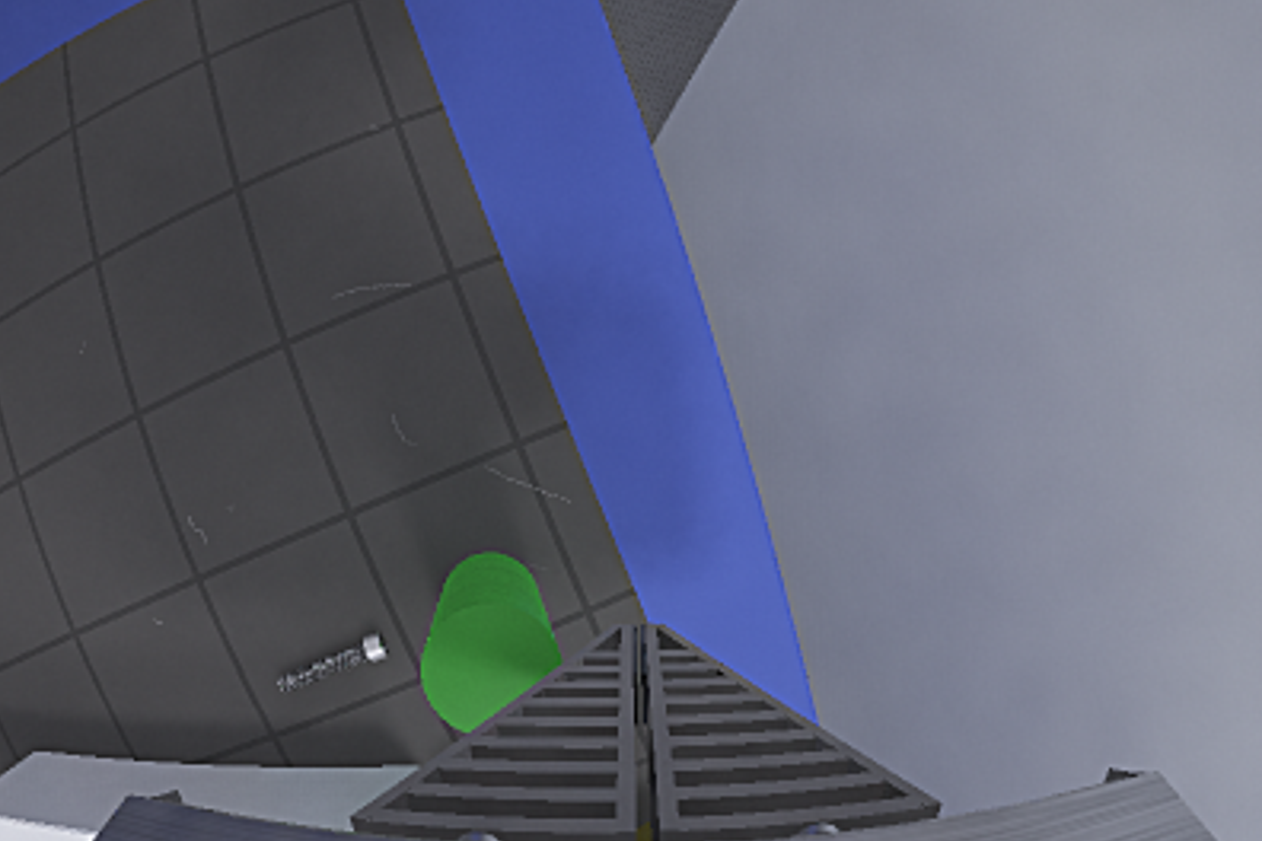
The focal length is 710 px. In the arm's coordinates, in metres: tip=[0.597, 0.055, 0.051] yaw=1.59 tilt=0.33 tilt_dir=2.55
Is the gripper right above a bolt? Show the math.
Bolt: pixel (339, 661)
Where the gripper would land: (592, 587)
Offset right in the image ~ -0.073 m
Offset up in the image ~ -0.018 m
Image right, in the arm's axes = (cos(yaw), sin(yaw)) = (cos(1.59), sin(1.59)) = (-0.019, 1.000)
Image up, in the arm's axes = (-sin(yaw), cos(yaw)) = (-1.000, -0.019)
Move = offset right * image right + offset up * image up = -0.073 * (-0.019, 1.000) + (-0.018) * (-1.000, -0.019) = (0.019, -0.073) m
Goal = tip + move = (0.597, 0.055) + (0.019, -0.073) = (0.616, -0.018) m
Distance to move = sqrt(0.019**2 + (-0.073)**2) = 0.075 m
Lined up (within 0.02 m)? 0.075 >= 0.02, so no
